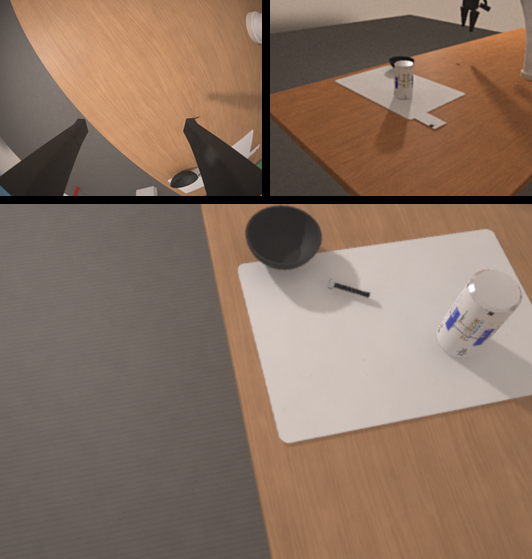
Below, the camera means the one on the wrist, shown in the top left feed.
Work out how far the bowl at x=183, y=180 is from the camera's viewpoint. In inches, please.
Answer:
Close to 14.5 inches.
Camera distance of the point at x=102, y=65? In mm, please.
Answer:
About 224 millimetres.
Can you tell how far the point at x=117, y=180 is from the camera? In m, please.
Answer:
Roughly 1.757 metres.
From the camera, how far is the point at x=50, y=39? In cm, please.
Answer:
20.1 centimetres or so.
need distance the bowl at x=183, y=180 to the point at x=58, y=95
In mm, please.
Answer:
They're about 1316 millimetres apart.
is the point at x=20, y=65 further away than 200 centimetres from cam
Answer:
no
